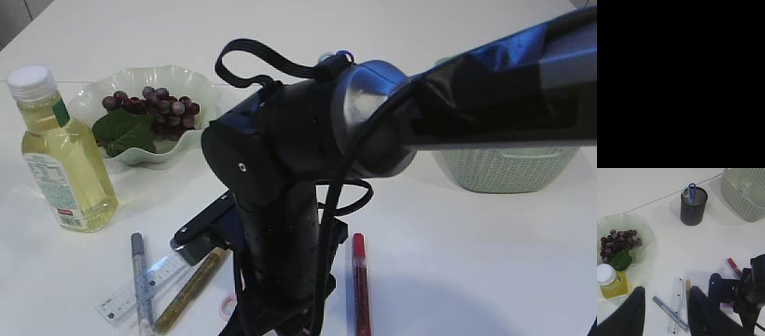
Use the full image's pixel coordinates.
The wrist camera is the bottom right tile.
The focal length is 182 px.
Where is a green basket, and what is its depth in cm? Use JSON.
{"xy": [752, 190], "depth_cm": 67.3}
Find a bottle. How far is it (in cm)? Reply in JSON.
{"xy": [611, 284], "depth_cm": 37.4}
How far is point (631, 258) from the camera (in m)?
0.559
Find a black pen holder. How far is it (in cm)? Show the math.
Pixel: (693, 207)
Edges: (693, 225), (694, 194)
Apparent size = √((694 − 693)² + (225 − 194)²) = 31 px
Real size ≈ 10.3 cm
Depth = focal length × real size ÷ apparent size = 182 × 10.3 ÷ 31 = 60.5 cm
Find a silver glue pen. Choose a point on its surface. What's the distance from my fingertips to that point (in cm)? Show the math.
Where the fingertips would meet: at (666, 299), depth ≈ 12.0 cm
Silver glue pen: at (668, 310), depth ≈ 50.6 cm
Forward = object depth − fingertip depth = 50.6 − 12.0 = 38.6 cm
Right of the fingertips ≈ 1.2 cm
Down from the fingertips ≈ 13.3 cm
Total distance = √(forward² + right² + down²) = √(38.6² + 1.2² + 13.3²) = 40.8 cm
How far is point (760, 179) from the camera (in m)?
0.657
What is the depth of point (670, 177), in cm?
75.6
